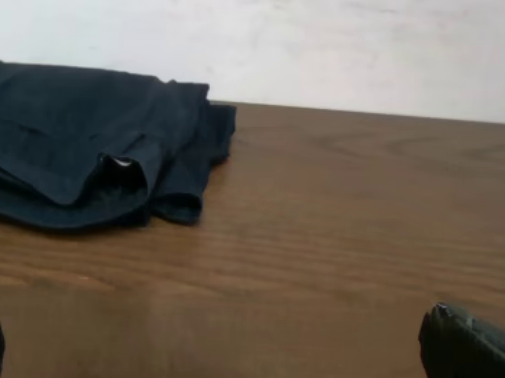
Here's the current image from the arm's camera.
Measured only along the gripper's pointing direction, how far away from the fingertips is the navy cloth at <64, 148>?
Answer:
0.310 metres or so.
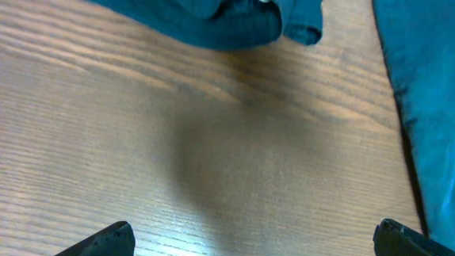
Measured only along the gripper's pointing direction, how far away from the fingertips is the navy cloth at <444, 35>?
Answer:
0.223 metres or so.
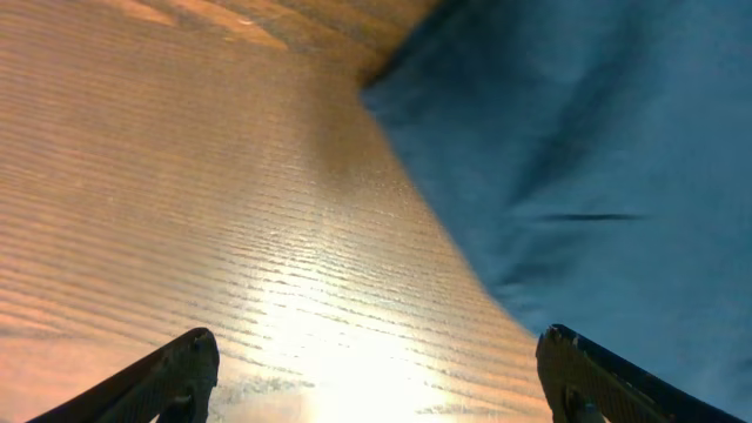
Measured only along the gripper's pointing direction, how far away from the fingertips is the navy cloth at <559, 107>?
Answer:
0.146 metres or so.
